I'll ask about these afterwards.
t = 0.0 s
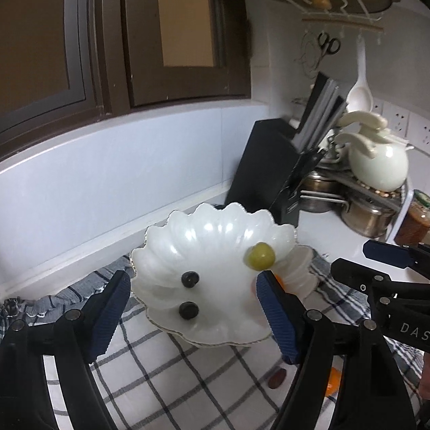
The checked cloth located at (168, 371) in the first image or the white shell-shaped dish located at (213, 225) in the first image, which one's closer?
The checked cloth.
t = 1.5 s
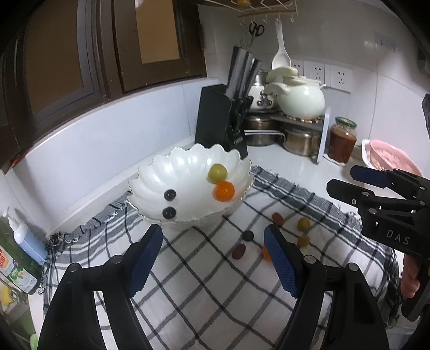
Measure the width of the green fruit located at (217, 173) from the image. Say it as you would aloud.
Four centimetres.
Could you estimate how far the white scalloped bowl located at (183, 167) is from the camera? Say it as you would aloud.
Forty-six centimetres.
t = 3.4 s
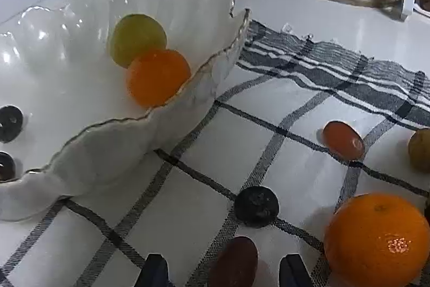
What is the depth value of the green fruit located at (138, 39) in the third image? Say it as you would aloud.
Twenty-three centimetres.
